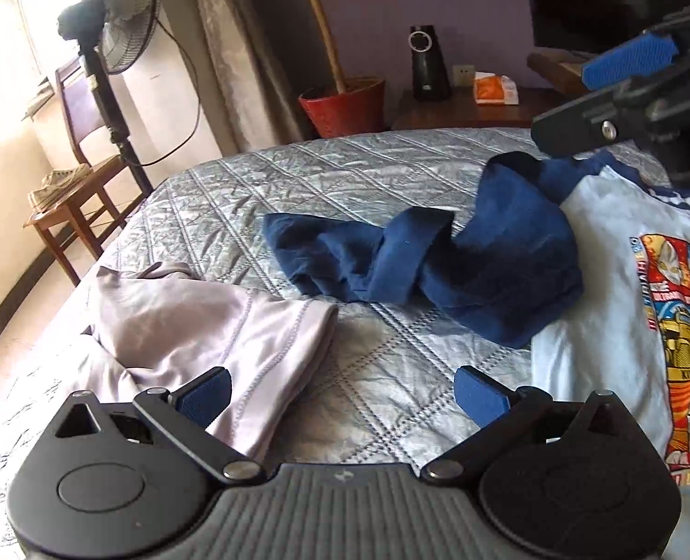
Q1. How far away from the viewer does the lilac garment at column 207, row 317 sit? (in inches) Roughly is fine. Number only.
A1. 9

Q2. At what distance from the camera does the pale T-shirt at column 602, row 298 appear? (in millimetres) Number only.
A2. 170

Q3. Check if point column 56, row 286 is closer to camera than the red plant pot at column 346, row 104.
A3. nope

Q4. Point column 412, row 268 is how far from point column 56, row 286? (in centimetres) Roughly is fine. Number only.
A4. 175

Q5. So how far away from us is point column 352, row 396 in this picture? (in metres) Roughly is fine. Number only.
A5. 0.18

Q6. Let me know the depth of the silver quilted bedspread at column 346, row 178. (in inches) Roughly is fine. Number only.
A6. 14

